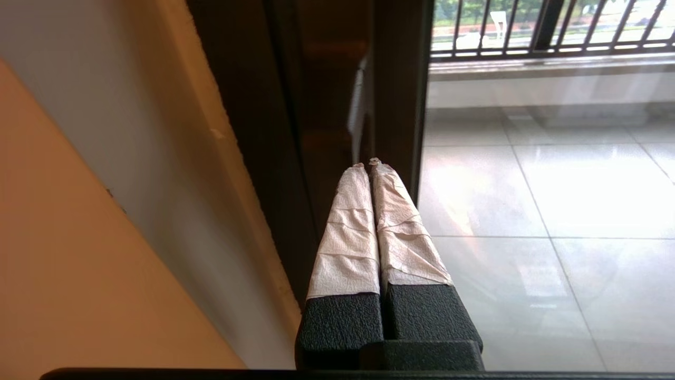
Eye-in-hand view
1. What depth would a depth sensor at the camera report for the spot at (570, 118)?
In this image, the depth of the spot at (570, 118) is roughly 1.78 meters.
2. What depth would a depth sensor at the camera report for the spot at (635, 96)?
In this image, the depth of the spot at (635, 96) is roughly 1.84 meters.
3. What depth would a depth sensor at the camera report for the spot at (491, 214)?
In this image, the depth of the spot at (491, 214) is roughly 1.44 meters.
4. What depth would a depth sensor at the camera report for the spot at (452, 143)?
In this image, the depth of the spot at (452, 143) is roughly 1.76 meters.
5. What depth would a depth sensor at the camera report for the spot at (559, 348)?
In this image, the depth of the spot at (559, 348) is roughly 1.06 meters.
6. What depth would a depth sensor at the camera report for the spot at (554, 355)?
In this image, the depth of the spot at (554, 355) is roughly 1.05 meters.
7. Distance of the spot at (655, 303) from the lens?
From where the picture was taken, the spot at (655, 303) is about 1.13 meters away.
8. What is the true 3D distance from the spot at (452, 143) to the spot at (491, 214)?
From the spot at (452, 143) to the spot at (491, 214) it is 0.48 meters.
